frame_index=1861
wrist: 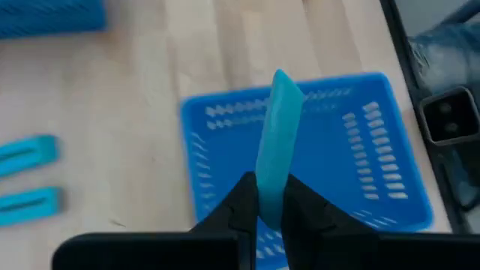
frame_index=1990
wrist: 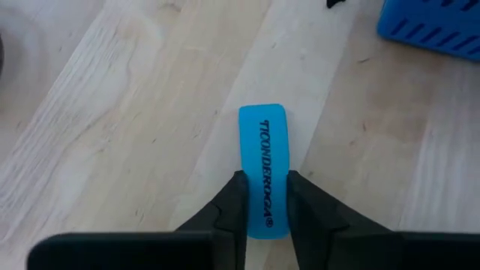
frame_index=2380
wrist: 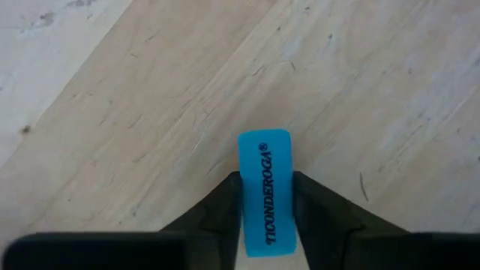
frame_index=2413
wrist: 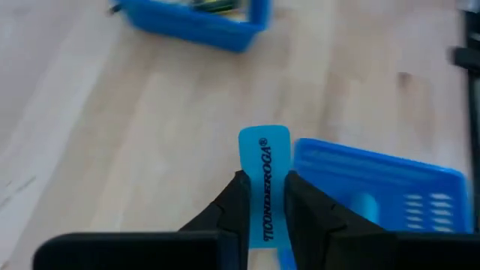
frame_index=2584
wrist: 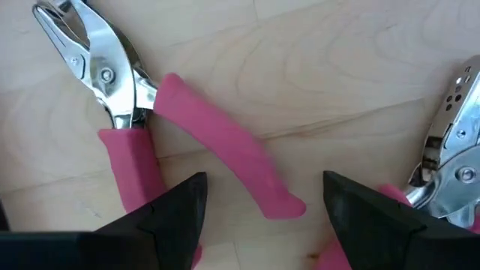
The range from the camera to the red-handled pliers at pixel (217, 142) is 8.8 centimeters.
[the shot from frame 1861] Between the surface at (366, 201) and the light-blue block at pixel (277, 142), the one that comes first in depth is the light-blue block at pixel (277, 142).
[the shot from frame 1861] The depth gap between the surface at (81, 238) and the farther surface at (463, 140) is 17.2 centimeters.
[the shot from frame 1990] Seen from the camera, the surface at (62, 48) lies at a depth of 12.3 centimeters.
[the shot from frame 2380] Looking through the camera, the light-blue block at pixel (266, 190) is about 9.6 centimeters away.
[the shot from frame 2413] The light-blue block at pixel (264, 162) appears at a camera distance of 9.8 centimeters.
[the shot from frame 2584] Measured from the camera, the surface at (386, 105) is 8.8 centimeters away.
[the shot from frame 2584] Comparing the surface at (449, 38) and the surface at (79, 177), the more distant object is the surface at (79, 177).
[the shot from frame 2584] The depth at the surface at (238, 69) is 8.8 centimeters.
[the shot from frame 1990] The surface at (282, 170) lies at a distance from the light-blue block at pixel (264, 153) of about 1.0 centimeters.
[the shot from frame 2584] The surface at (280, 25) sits 8.4 centimeters from the camera.
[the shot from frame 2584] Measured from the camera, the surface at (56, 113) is 10.0 centimeters away.
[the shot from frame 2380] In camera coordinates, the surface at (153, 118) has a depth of 10.3 centimeters.
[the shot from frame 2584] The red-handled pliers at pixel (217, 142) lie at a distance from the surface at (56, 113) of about 7.1 centimeters.
